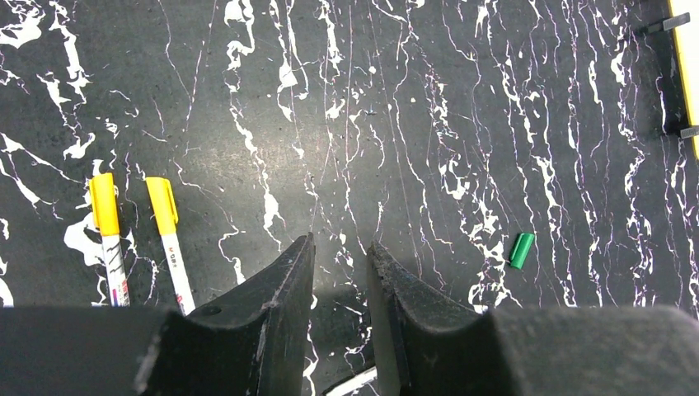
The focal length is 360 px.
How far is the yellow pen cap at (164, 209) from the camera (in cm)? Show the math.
Physical size ≈ 4.1 cm
Endpoints: (156, 177), (171, 234)
Size in pixels = √((171 - 156)² + (234 - 177)²) = 59 px
Depth = focal length · physical size / size in pixels = 360 · 4.1 / 59 = 25.0 cm
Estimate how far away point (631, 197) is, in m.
0.472
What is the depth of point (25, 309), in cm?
3.4
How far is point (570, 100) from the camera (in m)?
0.422
